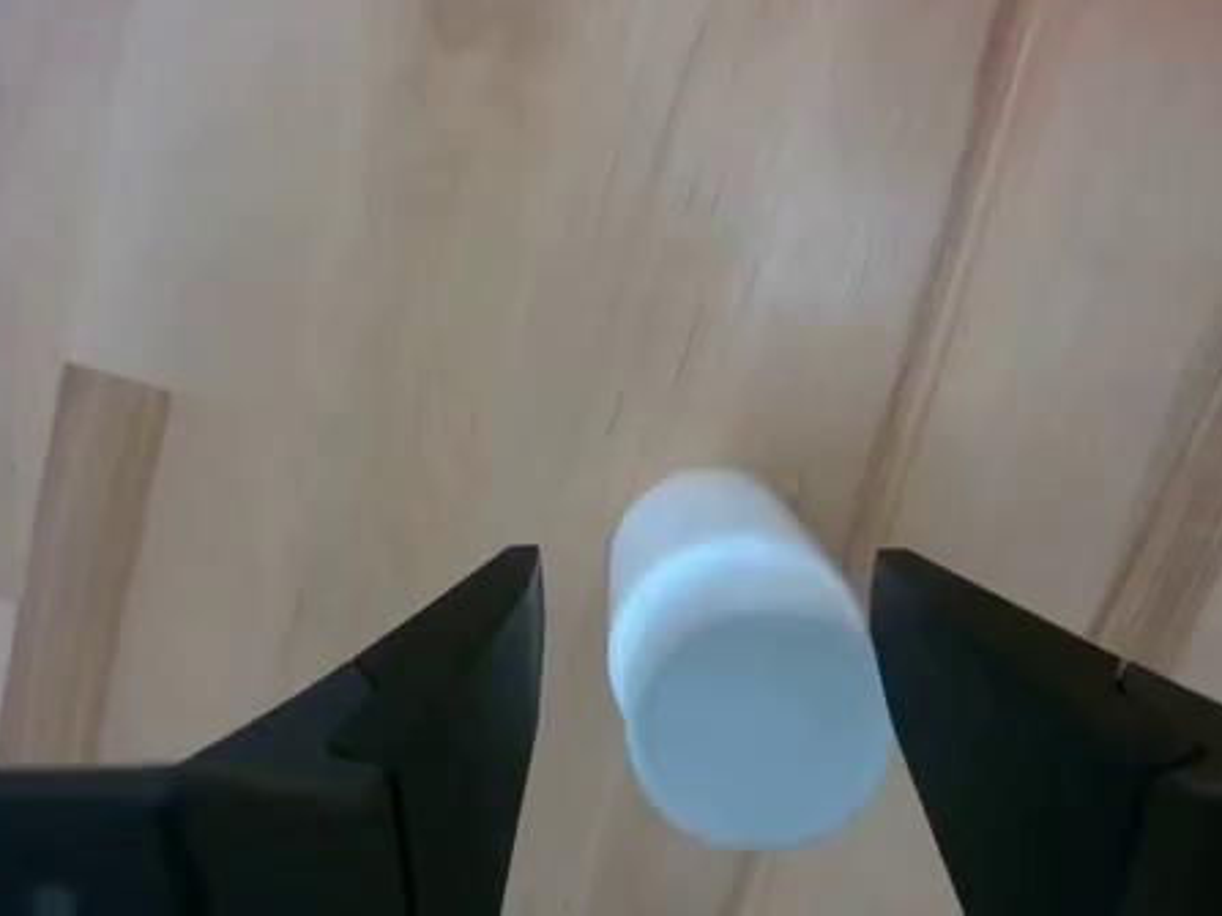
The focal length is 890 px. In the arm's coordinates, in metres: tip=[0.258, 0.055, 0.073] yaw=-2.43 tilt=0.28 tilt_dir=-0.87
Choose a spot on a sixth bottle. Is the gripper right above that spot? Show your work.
Sixth bottle: at (747, 657)
Going straight down, the gripper lands at: (707, 572)
Offset right in the image ~ 0.004 m
Offset up in the image ~ -0.010 m
Image right, in the arm's axes = (cos(yaw), sin(yaw)) = (cos(-2.43), sin(-2.43)) = (-0.757, -0.653)
Image up, in the arm's axes = (-sin(yaw), cos(yaw)) = (0.653, -0.757)
Move = offset right * image right + offset up * image up = 0.004 * (-0.757, -0.653) + (-0.010) * (0.653, -0.757) = (-0.010, 0.005) m
New position = tip + move = (0.258, 0.055) + (-0.010, 0.005) = (0.248, 0.060) m
Length of the move = sqrt((-0.010)**2 + 0.005**2) = 0.011 m
Lined up (within 0.02 m)? 0.011 < 0.02, so yes
